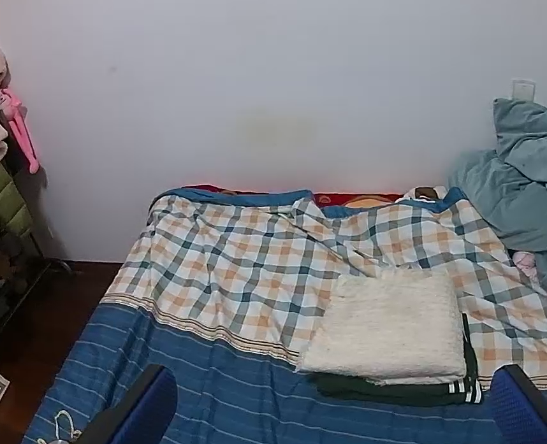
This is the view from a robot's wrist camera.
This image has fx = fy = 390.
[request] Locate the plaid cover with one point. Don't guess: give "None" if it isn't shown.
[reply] <252, 261>
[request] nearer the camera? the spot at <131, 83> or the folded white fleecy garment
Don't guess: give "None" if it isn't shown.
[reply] the folded white fleecy garment
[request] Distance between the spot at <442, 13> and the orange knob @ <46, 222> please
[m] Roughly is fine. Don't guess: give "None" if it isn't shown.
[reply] None
